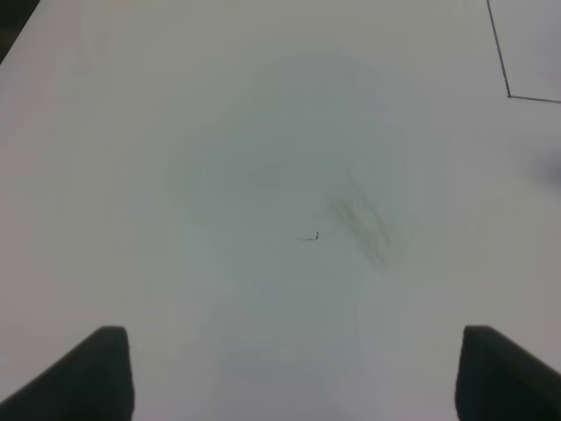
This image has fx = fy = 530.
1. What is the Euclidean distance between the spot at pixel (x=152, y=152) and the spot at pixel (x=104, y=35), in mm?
About 160 mm.
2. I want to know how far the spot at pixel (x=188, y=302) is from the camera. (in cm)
About 38.3 cm.
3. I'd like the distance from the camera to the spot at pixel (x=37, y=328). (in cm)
About 36.8 cm.
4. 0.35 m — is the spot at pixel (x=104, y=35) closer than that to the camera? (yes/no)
No.
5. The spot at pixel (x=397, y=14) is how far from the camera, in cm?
About 57.2 cm.
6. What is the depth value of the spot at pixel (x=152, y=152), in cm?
About 45.6 cm.
